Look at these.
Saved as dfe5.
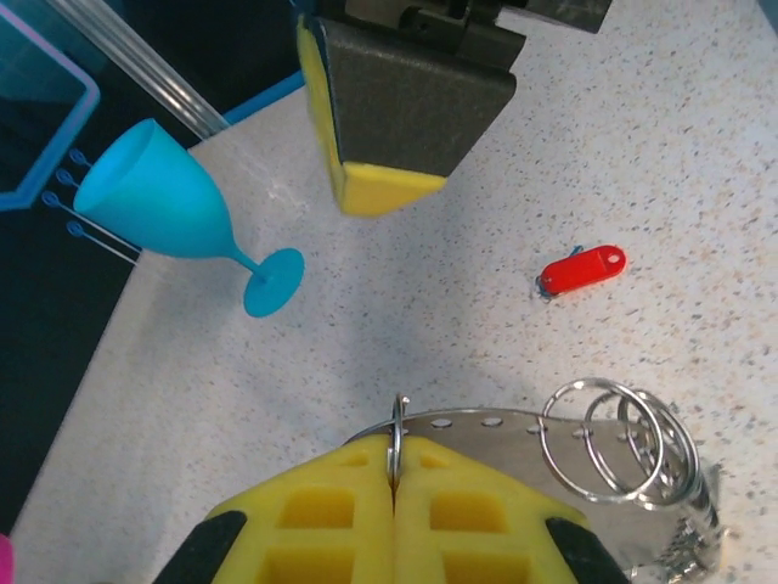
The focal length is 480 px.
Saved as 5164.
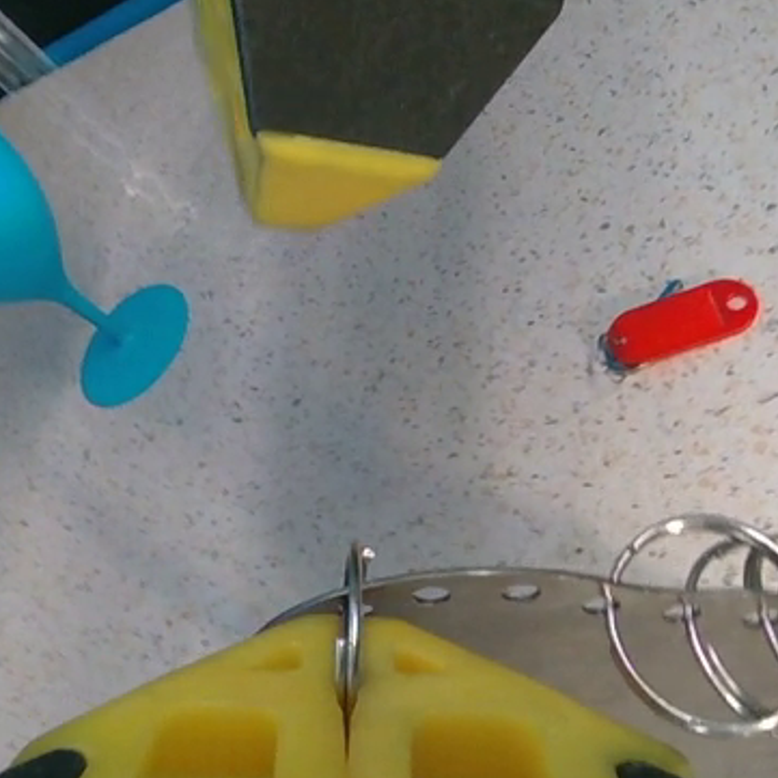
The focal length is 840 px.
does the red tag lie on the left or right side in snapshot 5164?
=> Right.
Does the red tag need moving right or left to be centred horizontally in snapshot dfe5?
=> Left.
